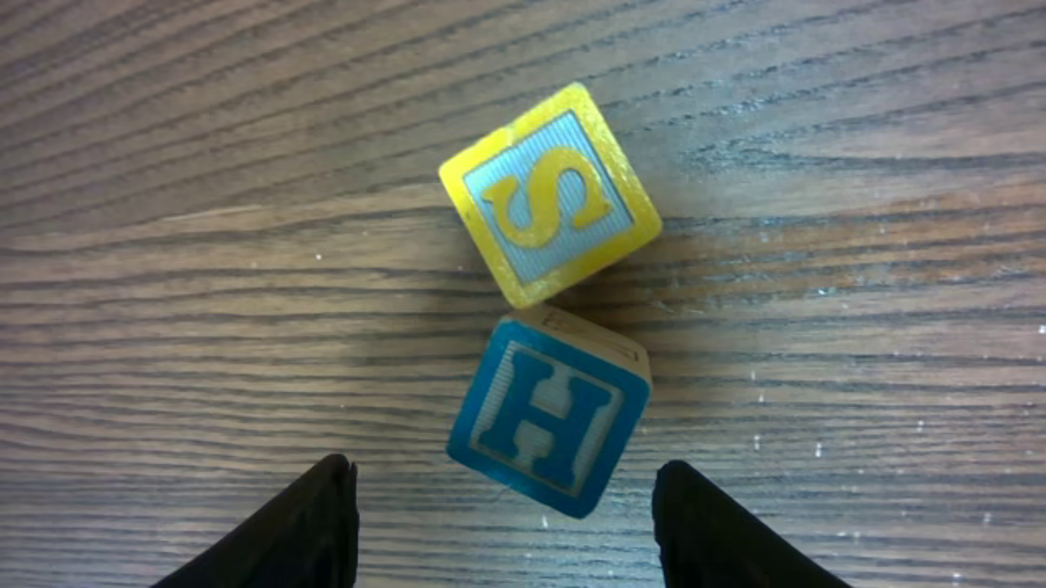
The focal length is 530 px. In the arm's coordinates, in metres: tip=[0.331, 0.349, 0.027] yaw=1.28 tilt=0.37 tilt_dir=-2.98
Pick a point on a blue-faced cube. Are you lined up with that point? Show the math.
Blue-faced cube: at (558, 397)
Where the gripper would land: (521, 475)
Gap right in the picture ≈ 0.007 m
Gap up in the picture ≈ 0.016 m
Picture right, in the arm's axes = (cos(yaw), sin(yaw)) = (cos(1.28), sin(1.28)) = (0.287, 0.958)
Picture up, in the arm's axes = (-sin(yaw), cos(yaw)) = (-0.958, 0.287)
Move = gap right × picture right + gap up × picture up = 0.007 × (0.287, 0.958) + 0.016 × (-0.958, 0.287) = (-0.013, 0.011) m
Target = tip + move = (0.331, 0.349) + (-0.013, 0.011) = (0.318, 0.360) m
Length of the move = √((-0.013)² + 0.011²) = 0.017 m
Lined up (within 0.02 m)? 0.017 < 0.02, so yes
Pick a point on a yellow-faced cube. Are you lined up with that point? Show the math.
Yellow-faced cube: at (549, 198)
Where the gripper would land: (521, 475)
Gap right in the picture ≈ 0.006 m
Gap up in the picture ≈ 0.051 m
Picture right, in the arm's axes = (cos(yaw), sin(yaw)) = (cos(1.28), sin(1.28)) = (0.287, 0.958)
Picture up, in the arm's axes = (-sin(yaw), cos(yaw)) = (-0.958, 0.287)
Move = gap right × picture right + gap up × picture up = 0.006 × (0.287, 0.958) + 0.051 × (-0.958, 0.287) = (-0.047, 0.020) m
Target = tip + move = (0.331, 0.349) + (-0.047, 0.020) = (0.284, 0.369) m
Length of the move = √((-0.047)² + 0.020²) = 0.051 m
Lined up (within 0.02 m)? 0.051 ≥ 0.02, so no
